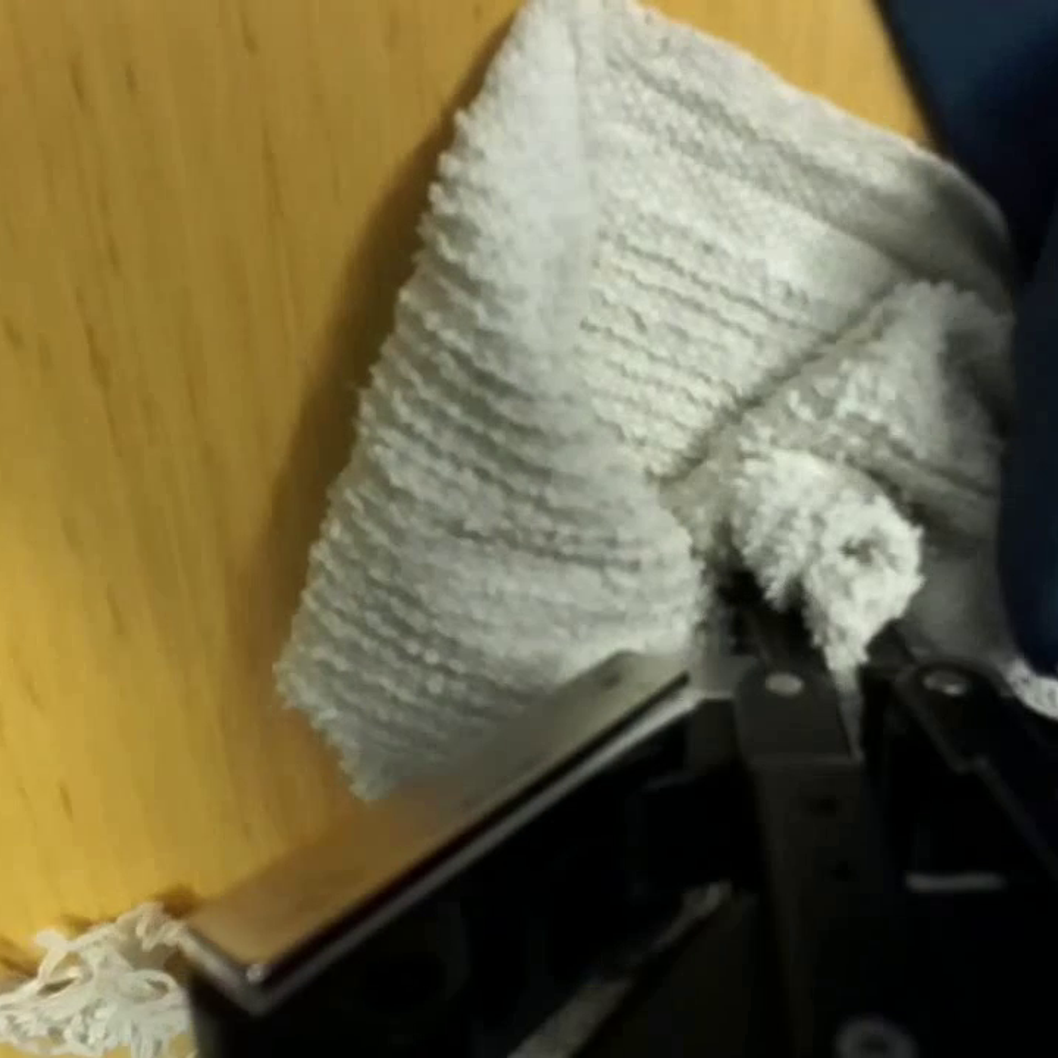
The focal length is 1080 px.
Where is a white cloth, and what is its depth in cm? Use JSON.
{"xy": [686, 394], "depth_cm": 15.4}
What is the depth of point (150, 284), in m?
0.151
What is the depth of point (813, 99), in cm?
14.5
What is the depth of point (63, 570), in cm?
16.8
